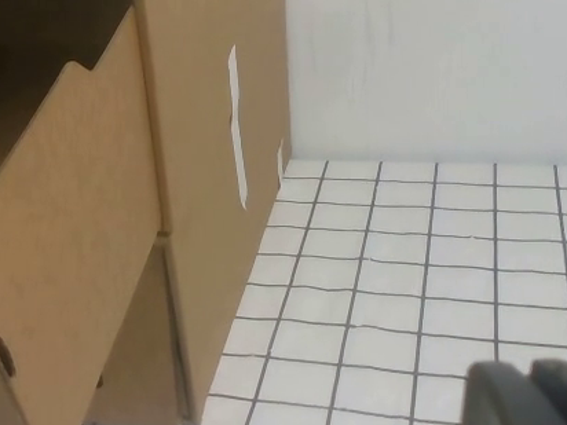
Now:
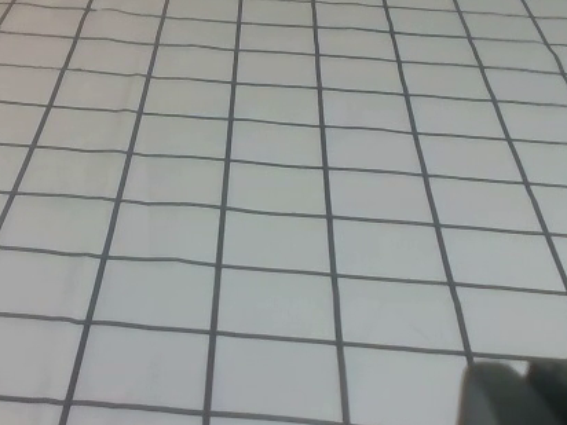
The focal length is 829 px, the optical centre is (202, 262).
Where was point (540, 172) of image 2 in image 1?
out of view
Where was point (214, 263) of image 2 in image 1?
out of view
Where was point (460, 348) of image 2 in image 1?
out of view
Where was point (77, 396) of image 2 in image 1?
out of view
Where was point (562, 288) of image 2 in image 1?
out of view
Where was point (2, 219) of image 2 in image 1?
out of view
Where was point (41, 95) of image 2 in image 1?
out of view
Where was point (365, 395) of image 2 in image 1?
out of view
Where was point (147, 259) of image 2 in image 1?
out of view
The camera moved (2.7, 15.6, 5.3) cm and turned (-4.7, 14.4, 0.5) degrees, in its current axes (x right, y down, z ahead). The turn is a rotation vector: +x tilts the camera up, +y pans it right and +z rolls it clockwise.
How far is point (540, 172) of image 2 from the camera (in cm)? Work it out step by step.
Match in image 1: out of view, so can't triangulate
Estimated depth ≈ 41.9 cm
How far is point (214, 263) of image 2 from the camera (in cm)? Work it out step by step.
Match in image 1: out of view, so can't triangulate
Estimated depth ≈ 34.9 cm
